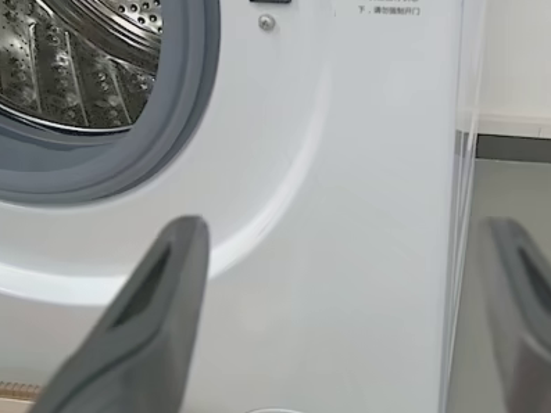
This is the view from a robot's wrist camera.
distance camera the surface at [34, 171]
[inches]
19.7 in
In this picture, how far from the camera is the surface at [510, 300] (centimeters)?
9.4 cm
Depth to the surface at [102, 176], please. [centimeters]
47.2 cm
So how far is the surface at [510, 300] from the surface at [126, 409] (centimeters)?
5.3 cm
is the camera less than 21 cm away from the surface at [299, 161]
nope
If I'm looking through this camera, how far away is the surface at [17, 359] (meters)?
0.619 m
